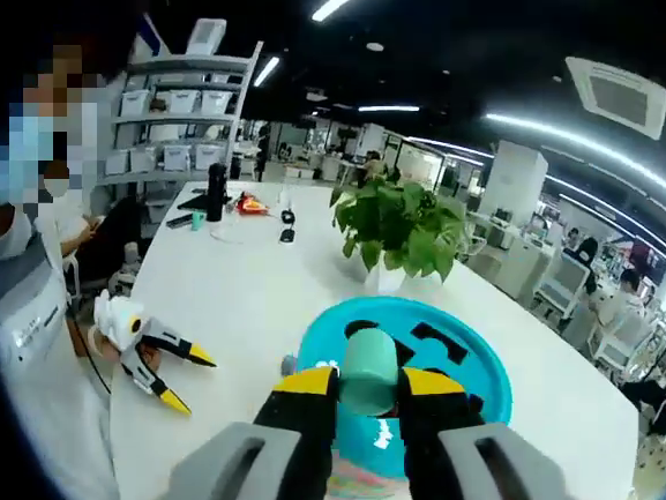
Range to the spot at pixel (442,107)?

148.5 inches

Where along the depth axis is the spot at pixel (419,71), counting from the camera?

106.6 inches

I'd like the distance from the camera to the spot at pixel (337,289).

24.6 inches

Distance of the spot at pixel (308,333) relative to the spot at pixel (488,96)?

159.1 inches

So which is further, the spot at pixel (308,333) or the spot at pixel (488,96)?

the spot at pixel (488,96)

what depth is the spot at pixel (283,448) at

1.9 inches

How much distance separates the camera from the spot at pixel (173,328)?

14.9 inches

How far do you reckon the spot at pixel (337,289) is from the spot at pixel (173,328)?

16.2 inches

